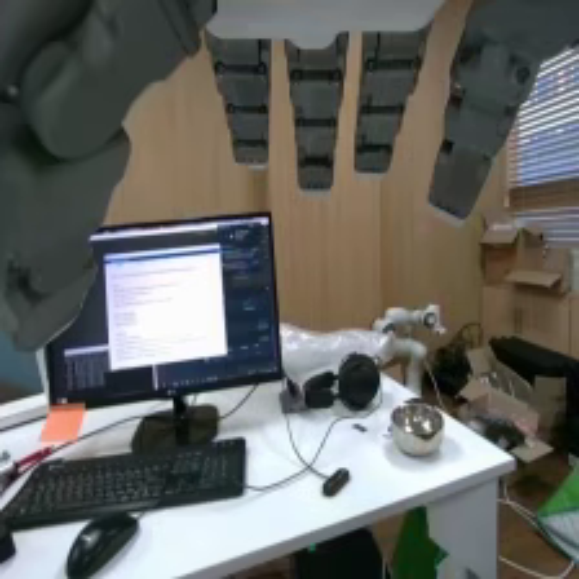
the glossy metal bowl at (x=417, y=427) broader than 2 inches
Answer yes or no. Yes
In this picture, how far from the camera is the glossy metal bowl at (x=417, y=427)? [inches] 29.4
